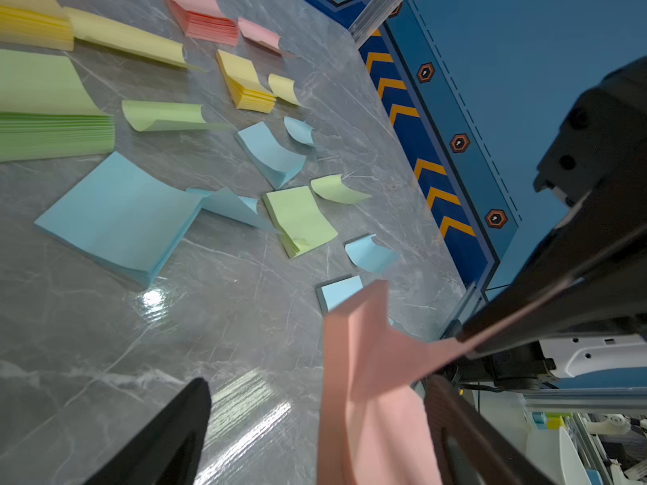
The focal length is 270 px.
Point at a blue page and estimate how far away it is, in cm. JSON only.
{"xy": [122, 216], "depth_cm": 20.8}
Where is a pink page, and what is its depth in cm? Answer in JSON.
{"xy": [262, 36], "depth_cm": 41.8}
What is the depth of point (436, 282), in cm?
55.8
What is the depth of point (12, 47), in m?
0.203
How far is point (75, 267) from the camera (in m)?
0.183
